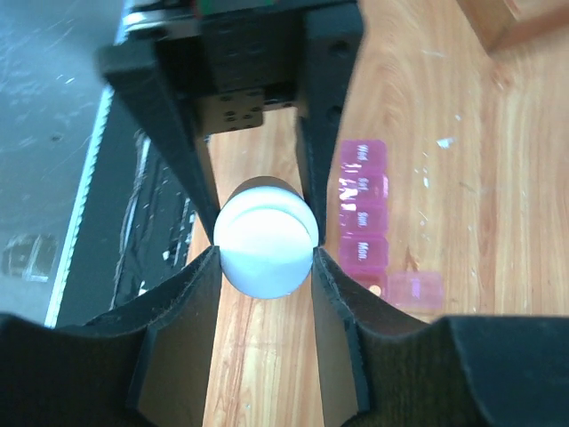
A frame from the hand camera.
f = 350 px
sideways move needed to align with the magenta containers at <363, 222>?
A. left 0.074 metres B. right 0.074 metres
B
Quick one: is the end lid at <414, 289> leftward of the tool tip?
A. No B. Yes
A
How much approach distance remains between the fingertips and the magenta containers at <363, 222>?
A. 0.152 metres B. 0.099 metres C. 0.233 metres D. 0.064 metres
B
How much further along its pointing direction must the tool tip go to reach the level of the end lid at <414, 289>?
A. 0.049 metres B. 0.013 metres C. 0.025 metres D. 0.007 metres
A
